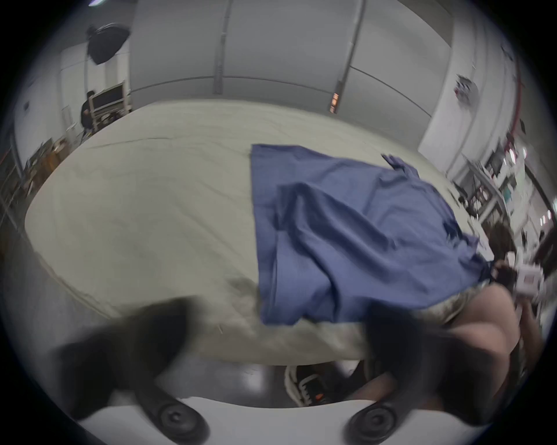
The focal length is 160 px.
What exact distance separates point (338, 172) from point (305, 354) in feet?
0.92

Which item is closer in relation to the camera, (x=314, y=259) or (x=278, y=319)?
(x=278, y=319)

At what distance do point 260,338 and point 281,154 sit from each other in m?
0.28

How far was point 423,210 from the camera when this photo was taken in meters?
0.27

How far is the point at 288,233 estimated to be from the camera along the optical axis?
17.8 centimetres

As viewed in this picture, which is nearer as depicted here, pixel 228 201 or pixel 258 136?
pixel 228 201

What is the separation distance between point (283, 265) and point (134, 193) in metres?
0.22

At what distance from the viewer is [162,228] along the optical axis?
152 millimetres

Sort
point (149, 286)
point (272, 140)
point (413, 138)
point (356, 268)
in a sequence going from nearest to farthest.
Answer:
1. point (149, 286)
2. point (356, 268)
3. point (272, 140)
4. point (413, 138)

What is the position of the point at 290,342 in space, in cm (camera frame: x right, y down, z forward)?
(1.0, 10.3, 11.8)

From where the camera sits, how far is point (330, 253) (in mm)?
163

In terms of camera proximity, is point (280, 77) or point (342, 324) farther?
point (280, 77)

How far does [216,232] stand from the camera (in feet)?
0.54

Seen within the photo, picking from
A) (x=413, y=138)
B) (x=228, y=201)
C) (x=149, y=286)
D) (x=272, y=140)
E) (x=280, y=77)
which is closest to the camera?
(x=149, y=286)

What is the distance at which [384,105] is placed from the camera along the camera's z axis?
1.09 metres

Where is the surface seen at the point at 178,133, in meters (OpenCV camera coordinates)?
(-0.227, -0.205, 0.293)

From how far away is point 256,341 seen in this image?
0.11 metres

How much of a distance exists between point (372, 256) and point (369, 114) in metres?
1.67

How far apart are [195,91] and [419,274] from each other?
5.652ft

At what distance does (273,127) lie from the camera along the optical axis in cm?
37.1

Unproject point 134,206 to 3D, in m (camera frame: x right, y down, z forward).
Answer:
(-0.186, -0.022, 0.158)

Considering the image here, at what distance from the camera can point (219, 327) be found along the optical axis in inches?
4.46

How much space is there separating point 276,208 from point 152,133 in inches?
15.06
